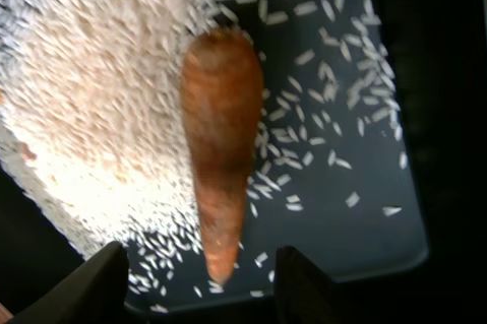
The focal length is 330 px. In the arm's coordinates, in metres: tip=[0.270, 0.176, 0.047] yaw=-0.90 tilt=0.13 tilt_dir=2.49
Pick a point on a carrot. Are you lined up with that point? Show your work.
Carrot: at (223, 85)
Spot straight below the gripper: (210, 195)
Gap right in the image: about 0.003 m
Gap up in the image: about 0.045 m
Image right, in the arm's axes = (cos(yaw), sin(yaw)) = (cos(-0.90), sin(-0.90)) = (0.622, -0.783)
Image up, in the arm's axes = (-sin(yaw), cos(yaw)) = (0.783, 0.622)
Move = gap right * image right + gap up * image up = 0.003 * (0.622, -0.783) + 0.045 * (0.783, 0.622) = (0.037, 0.026) m
Goal = tip + move = (0.270, 0.176) + (0.037, 0.026) = (0.307, 0.202) m
Distance to move = sqrt(0.037^2 + 0.026^2) = 0.045 m
Lined up (within 0.02 m)? 0.045 >= 0.02, so no
